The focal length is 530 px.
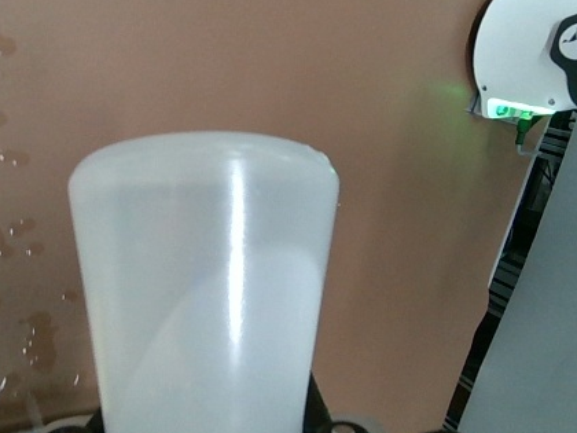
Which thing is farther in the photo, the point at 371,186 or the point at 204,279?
the point at 371,186

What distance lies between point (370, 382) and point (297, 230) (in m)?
0.675

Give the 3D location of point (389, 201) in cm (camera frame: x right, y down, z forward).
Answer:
(11.9, -1.9, 64.3)

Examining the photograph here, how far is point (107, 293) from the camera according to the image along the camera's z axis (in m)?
0.124

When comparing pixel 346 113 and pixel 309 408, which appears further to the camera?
pixel 346 113

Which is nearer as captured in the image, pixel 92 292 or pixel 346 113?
pixel 92 292

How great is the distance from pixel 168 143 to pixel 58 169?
30.9 centimetres

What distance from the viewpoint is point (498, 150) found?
749 millimetres

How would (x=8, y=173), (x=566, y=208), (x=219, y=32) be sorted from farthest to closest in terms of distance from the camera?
(x=566, y=208) → (x=219, y=32) → (x=8, y=173)

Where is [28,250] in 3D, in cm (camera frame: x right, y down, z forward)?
(-20.1, 2.7, 39.9)

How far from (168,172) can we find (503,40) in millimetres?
581

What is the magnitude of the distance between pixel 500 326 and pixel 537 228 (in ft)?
0.921

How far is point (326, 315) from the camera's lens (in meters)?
0.644

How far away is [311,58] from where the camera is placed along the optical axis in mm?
499

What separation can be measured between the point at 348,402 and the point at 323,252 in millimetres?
650

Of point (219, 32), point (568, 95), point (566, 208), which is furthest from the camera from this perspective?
point (566, 208)

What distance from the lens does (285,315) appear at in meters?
0.128

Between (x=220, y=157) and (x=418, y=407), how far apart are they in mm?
839

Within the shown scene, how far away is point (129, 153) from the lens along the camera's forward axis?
0.120m

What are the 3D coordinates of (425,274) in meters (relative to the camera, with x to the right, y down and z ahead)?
(0.186, 0.078, 0.745)

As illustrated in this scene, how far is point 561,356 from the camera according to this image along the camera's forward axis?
4.469ft

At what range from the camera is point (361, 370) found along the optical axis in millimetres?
732

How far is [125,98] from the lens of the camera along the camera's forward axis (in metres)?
0.403
